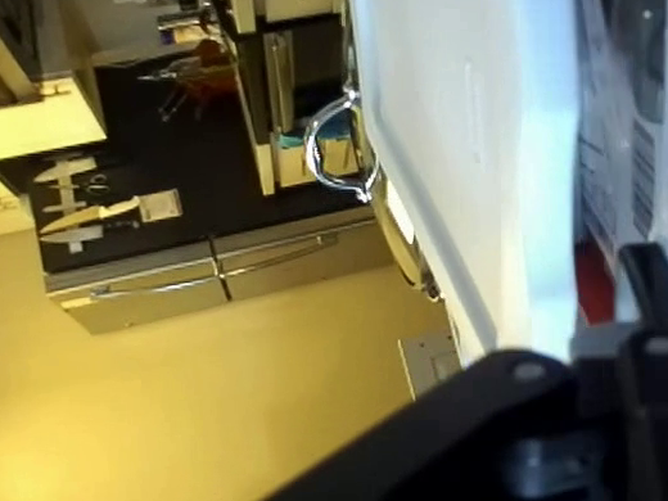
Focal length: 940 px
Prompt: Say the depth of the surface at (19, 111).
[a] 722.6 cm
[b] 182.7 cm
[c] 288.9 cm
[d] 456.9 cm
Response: c

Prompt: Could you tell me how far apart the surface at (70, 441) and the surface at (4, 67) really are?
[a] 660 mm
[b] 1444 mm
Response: b

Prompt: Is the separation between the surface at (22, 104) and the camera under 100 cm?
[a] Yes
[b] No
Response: b

